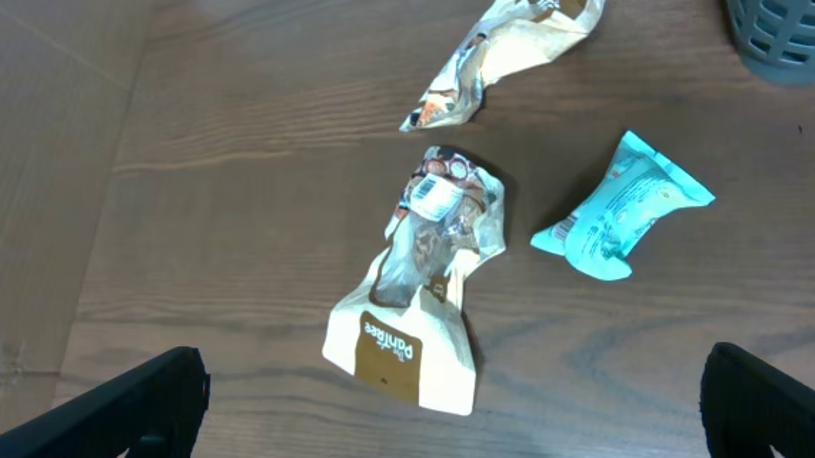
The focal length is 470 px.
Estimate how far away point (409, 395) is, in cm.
38.3
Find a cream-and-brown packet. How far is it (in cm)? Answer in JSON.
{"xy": [541, 17], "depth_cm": 40.9}
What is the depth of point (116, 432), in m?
0.069
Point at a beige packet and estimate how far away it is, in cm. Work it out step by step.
Location: (398, 339)
Endpoints: (394, 395), (444, 147)
Size in the image = sqrt((444 - 394)^2 + (395 - 147)^2) = 253 px
Physical size: about 22.3 cm
Depth = focal length * physical size / size in the image = 470 * 22.3 / 253 = 41.4 cm
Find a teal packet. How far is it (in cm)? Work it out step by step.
Location: (645, 188)
Endpoints: (578, 268), (672, 163)
Size in the image = sqrt((672 - 578)^2 + (268 - 163)^2) = 141 px
Physical size: about 11.4 cm
Depth = focal length * physical size / size in the image = 470 * 11.4 / 141 = 38.0 cm
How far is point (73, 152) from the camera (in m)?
0.589
